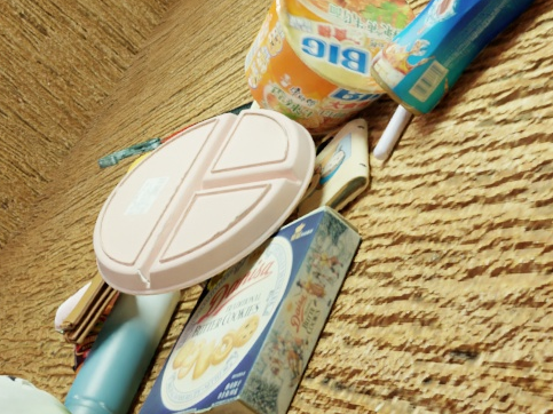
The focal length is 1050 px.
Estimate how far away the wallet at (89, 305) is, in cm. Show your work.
Edges: (65, 338), (114, 289)
True size ≈ 7.4 cm
Size in pixels = sqrt((114 - 65)^2 + (338 - 289)^2) = 69 px
Depth = focal length * true size / size in pixels = 1050 * 7.4 / 69 = 112.6 cm
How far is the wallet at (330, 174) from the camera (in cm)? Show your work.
Edges: (364, 119), (297, 217)
True size ≈ 10.7 cm
Size in pixels = sqrt((364 - 297)^2 + (217 - 119)^2) = 119 px
Depth = focal length * true size / size in pixels = 1050 * 10.7 / 119 = 94.4 cm
